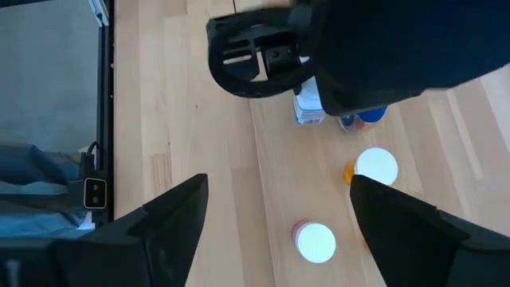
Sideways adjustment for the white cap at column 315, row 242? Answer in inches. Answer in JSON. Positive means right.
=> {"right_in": 2.1}
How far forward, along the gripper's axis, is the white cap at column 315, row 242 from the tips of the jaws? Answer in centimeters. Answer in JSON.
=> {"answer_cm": 11.4}
